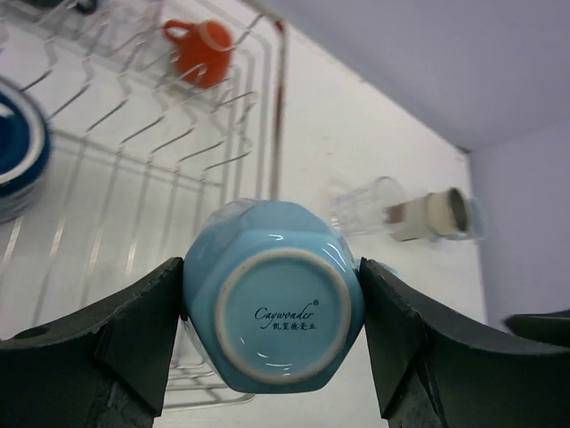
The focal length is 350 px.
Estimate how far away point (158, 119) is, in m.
0.393
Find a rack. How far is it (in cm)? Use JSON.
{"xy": [155, 151], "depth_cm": 38.5}
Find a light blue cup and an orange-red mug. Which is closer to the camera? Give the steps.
Light blue cup: pixel (273, 300), depth ≈ 11.7 cm
Orange-red mug: pixel (207, 44), depth ≈ 36.4 cm
Depths: 11.7 < 36.4
Closer to the camera: light blue cup
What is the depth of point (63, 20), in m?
0.353
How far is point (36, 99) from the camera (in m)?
0.322
